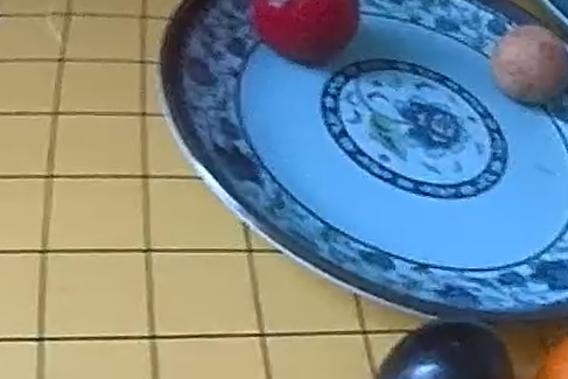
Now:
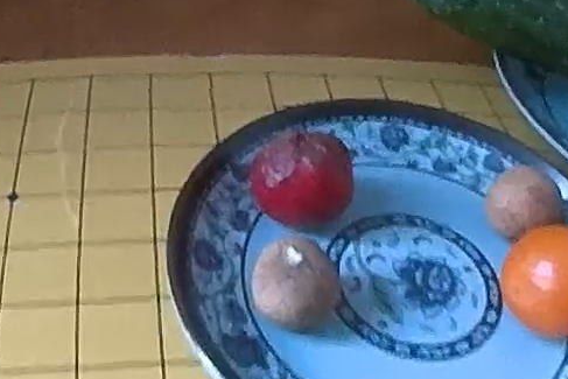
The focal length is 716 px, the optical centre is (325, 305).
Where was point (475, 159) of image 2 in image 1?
[479, 21]
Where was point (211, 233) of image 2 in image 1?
[206, 53]
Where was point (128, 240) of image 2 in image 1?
[115, 60]
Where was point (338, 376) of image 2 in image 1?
[338, 201]
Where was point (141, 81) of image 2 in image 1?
out of view
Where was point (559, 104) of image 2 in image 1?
out of view
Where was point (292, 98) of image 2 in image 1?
out of view
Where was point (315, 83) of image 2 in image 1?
out of view
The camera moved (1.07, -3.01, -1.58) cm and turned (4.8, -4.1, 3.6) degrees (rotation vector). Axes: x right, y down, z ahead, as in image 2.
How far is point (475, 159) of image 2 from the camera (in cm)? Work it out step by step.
Match in image 1: (479, 21)
Lens distortion: too large to triangulate
Depth ≈ 25.2 cm
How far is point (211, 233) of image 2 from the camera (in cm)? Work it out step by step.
Match in image 1: (206, 53)
Lens distortion: too large to triangulate
Depth ≈ 20.8 cm
